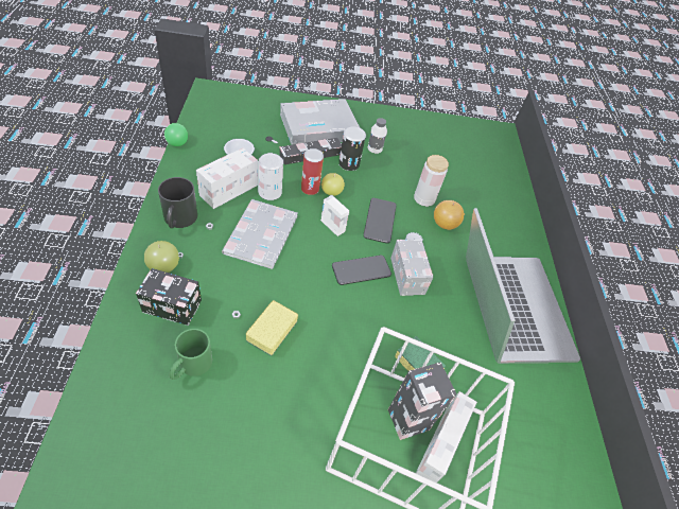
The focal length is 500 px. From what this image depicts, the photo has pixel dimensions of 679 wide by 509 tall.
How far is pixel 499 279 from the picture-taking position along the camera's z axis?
42.61 inches

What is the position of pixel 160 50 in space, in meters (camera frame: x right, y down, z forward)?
(-0.792, -0.905, 2.211)

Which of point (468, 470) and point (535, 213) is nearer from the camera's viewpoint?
point (468, 470)

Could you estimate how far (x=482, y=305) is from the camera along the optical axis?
4.099ft

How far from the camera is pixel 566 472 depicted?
103.9 cm

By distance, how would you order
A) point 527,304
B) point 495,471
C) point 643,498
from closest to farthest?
point 495,471 → point 643,498 → point 527,304

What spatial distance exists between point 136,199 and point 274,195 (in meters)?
1.056

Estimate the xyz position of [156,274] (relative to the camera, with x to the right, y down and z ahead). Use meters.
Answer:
(-0.411, 0.044, 1.120)

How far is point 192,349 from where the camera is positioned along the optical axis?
43.25 inches

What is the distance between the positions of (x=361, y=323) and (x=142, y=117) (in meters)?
1.905

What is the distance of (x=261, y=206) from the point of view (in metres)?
1.379

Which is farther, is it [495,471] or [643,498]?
[643,498]

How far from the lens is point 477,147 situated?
1693 millimetres

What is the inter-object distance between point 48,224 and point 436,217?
1597mm

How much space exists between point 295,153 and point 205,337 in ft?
2.220

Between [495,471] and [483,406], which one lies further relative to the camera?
[483,406]

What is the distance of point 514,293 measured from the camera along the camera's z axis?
130.2cm

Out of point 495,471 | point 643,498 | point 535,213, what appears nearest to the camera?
point 495,471

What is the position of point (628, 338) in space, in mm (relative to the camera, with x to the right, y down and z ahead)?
(1192, 348, 2056)

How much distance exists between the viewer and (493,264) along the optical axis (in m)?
1.107

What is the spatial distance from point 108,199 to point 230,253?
1172 mm

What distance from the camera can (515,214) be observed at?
1.510 meters

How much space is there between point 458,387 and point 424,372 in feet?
0.800
